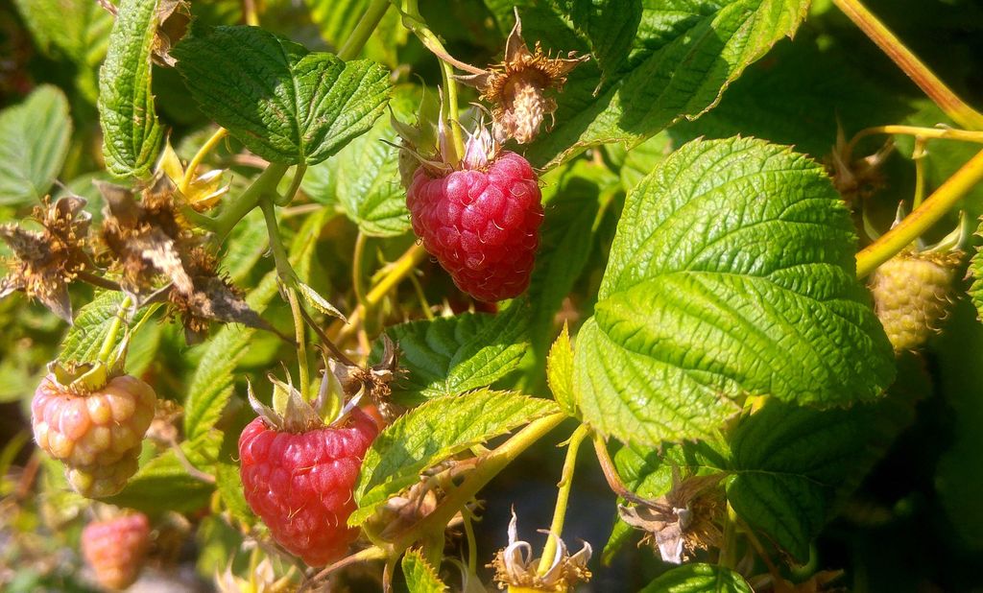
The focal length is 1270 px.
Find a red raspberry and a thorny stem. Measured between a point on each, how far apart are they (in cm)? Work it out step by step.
Red raspberry: at (305, 483), depth ≈ 17.6 cm
Thorny stem: at (563, 497), depth ≈ 17.5 cm
Difference across the image ≈ 3.6 cm
Depth difference = 17.6 − 17.5 = 0.1 cm
Distance = √(difference across the image² + depth difference²) = √(3.6² + 0.1²) = 3.6 cm
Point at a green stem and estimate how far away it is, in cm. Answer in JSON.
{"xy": [480, 478], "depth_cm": 18.2}
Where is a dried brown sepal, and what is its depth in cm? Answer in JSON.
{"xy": [522, 86], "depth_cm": 17.7}
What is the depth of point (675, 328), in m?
0.16
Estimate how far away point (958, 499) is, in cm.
20.2
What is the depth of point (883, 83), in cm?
20.9
